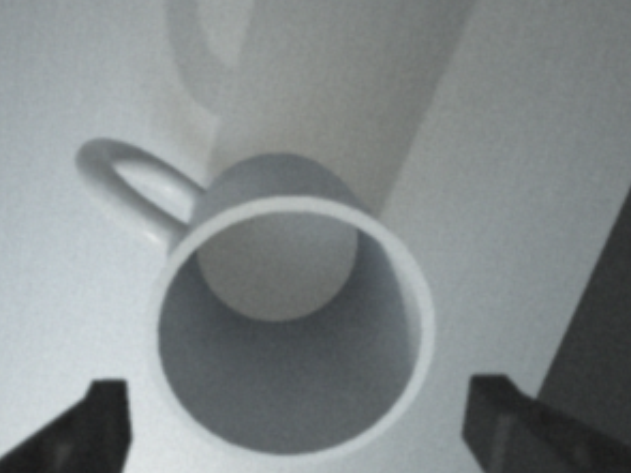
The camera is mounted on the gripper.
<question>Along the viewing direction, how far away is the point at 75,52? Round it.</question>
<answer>Roughly 22 centimetres.</answer>
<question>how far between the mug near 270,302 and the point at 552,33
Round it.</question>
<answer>approx 14 centimetres</answer>
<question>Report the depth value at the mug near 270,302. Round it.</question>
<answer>Its depth is about 25 centimetres.</answer>
